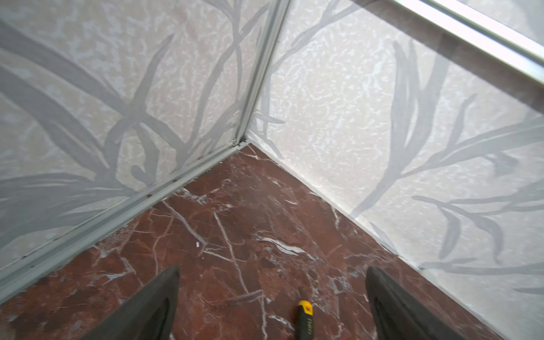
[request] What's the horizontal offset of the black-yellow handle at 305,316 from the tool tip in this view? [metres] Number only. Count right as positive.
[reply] +0.050
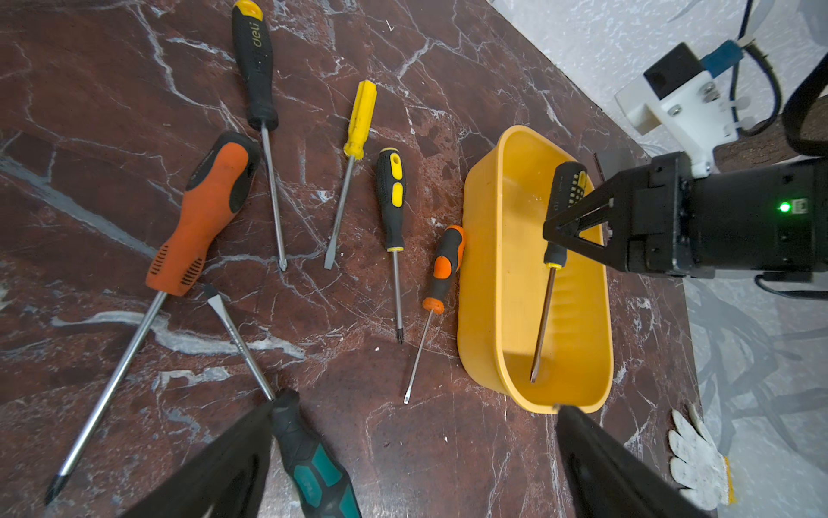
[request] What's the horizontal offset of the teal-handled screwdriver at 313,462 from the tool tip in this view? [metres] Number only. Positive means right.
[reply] -0.059
